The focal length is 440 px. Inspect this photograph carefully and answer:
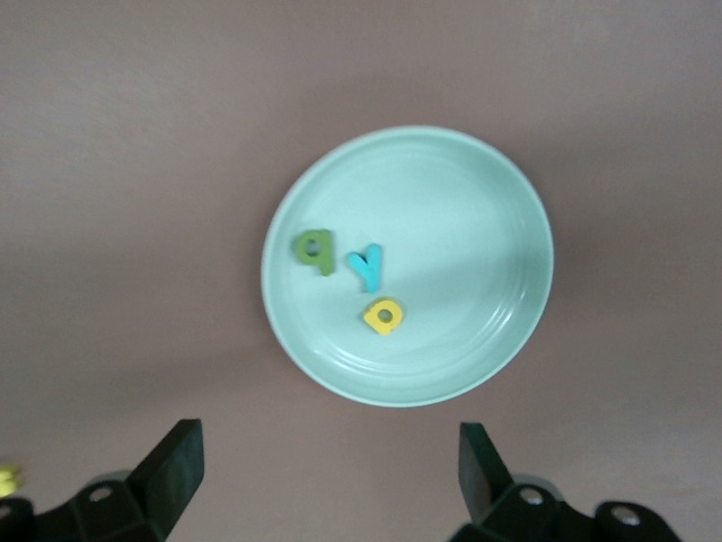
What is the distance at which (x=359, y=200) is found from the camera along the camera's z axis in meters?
0.30

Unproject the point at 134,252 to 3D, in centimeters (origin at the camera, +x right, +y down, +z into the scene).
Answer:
(-16.0, -1.4, 30.3)

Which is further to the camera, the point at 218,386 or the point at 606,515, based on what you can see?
the point at 218,386

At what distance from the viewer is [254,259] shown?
31.1 centimetres

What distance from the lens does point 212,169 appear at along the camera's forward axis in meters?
0.29

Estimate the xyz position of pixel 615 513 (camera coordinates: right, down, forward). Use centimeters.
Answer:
(5.6, 5.4, 9.7)

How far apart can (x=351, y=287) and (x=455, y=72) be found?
16.0cm

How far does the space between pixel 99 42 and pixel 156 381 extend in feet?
0.77

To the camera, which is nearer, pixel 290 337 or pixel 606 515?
pixel 606 515

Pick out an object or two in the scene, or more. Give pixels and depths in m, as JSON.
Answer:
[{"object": "green plate", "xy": [474, 226], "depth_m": 0.309}]

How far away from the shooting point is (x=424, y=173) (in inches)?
11.58

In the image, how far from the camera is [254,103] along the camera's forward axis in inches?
10.97

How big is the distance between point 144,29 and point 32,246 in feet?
0.54

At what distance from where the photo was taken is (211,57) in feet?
0.88

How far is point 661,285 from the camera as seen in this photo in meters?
0.34

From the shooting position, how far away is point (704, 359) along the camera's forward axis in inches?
14.44

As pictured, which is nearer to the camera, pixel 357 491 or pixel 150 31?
pixel 150 31

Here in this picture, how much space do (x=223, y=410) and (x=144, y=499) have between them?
0.25 meters
